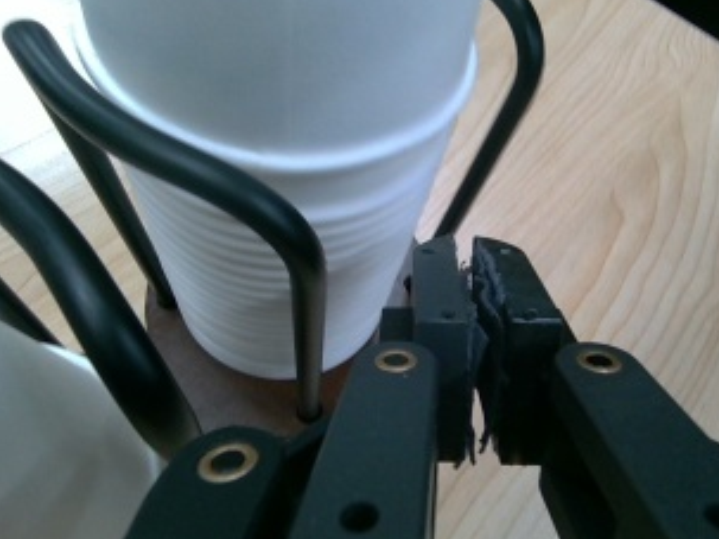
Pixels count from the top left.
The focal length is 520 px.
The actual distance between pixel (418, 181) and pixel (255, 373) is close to 9.8 centimetres.
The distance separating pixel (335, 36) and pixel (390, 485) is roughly 6.0 centimetres.
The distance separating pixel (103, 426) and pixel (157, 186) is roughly 4.7 centimetres.
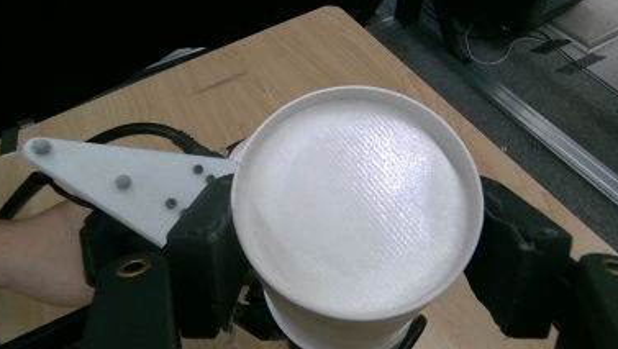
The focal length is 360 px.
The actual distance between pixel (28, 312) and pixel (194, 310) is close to 40.1 centimetres.
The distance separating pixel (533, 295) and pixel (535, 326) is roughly 0.8 centimetres.
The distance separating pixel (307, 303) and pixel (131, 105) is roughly 51.9 centimetres.
